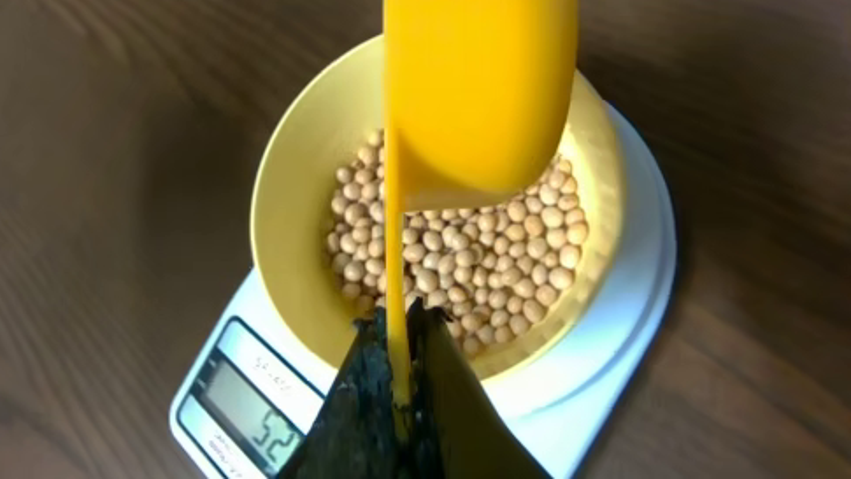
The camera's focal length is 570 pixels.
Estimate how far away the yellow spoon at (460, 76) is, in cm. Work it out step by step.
True size: about 3.2 cm
Edge pixels: (385, 76), (571, 76)
Size in the image = 571 - 385 = 186 px
Distance from the camera = focal length * true size / size in the image = 570 * 3.2 / 186 = 9.8 cm
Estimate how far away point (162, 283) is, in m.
0.306
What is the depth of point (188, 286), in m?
0.298
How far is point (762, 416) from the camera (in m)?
0.190
